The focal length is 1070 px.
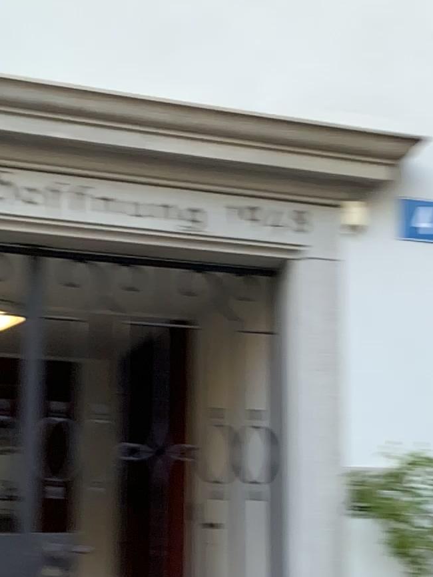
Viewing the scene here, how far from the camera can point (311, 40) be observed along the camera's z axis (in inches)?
151

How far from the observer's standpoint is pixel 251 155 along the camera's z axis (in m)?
3.55

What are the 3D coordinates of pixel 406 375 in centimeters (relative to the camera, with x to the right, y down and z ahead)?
(66, 30, 364)

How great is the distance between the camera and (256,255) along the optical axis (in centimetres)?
361

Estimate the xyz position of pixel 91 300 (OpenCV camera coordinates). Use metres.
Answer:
(-0.51, 0.05, 4.43)

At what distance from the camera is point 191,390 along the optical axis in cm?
496

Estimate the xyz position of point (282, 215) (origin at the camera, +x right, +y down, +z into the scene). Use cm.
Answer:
(22, -24, 363)

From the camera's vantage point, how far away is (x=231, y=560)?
4720mm

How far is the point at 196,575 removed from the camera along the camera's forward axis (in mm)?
4789

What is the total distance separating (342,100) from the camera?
12.5 feet

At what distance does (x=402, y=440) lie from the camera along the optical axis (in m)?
3.57

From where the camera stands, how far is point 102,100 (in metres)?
3.41
